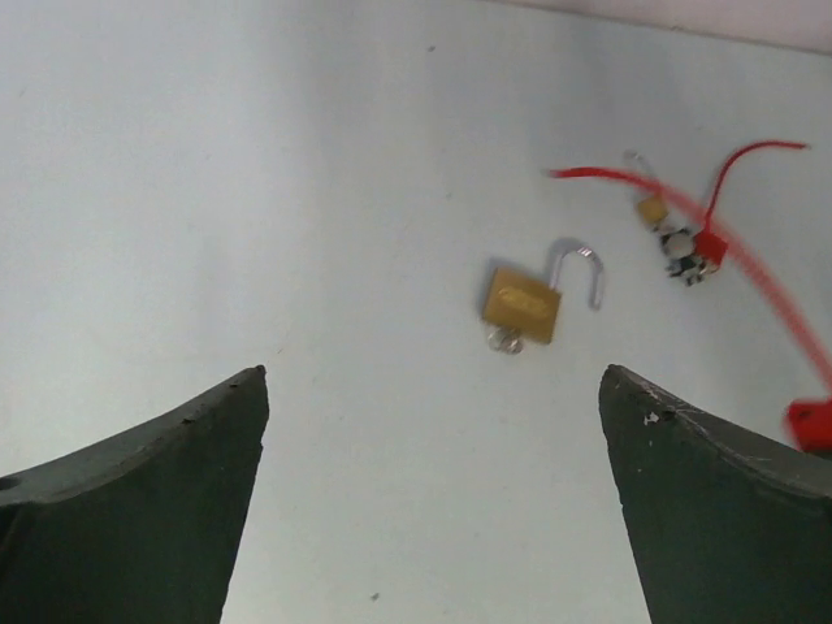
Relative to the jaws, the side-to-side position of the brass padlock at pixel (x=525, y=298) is 7.8 cm to the right.
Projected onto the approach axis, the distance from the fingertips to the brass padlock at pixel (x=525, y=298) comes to 24.8 cm.
